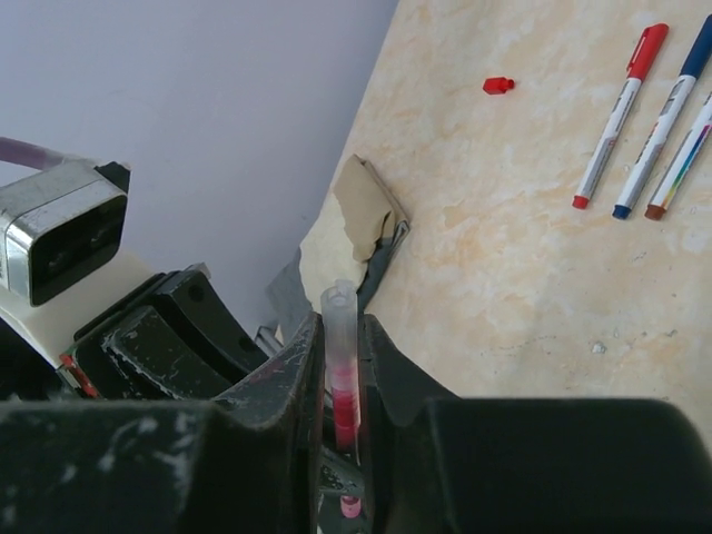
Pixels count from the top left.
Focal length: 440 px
Operator: distance left right from fingers to the red cap near (653, 36) (cm)? Return JSON. Use signs: + is right.
Robot: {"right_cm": 21.8}
Operator: How far forward until the jaws are level with the red cap near (653, 36) (cm)? Return JSON.
Robot: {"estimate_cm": 24.6}
